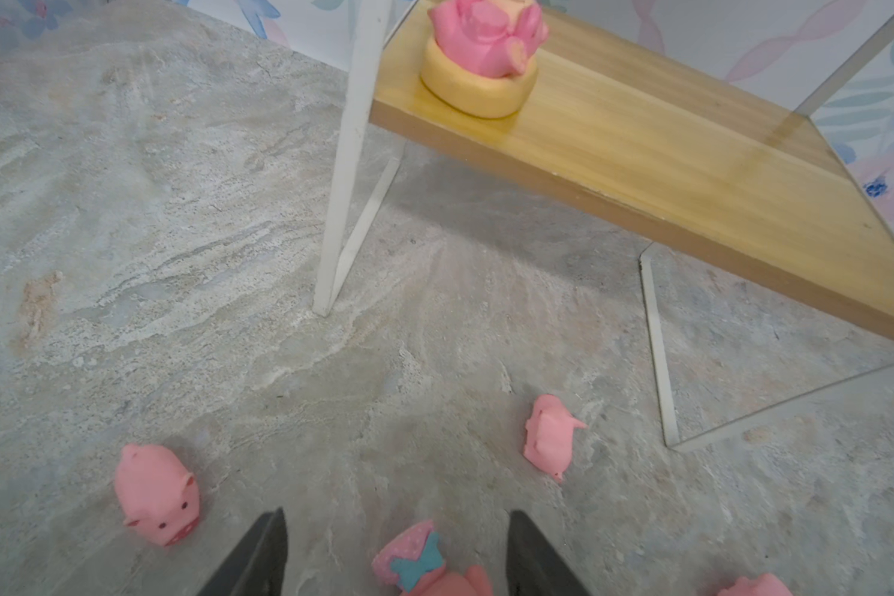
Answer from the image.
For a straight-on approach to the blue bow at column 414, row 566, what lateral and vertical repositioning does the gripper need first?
10 mm right and 109 mm down.
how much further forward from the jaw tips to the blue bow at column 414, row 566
Approx. 57 mm.
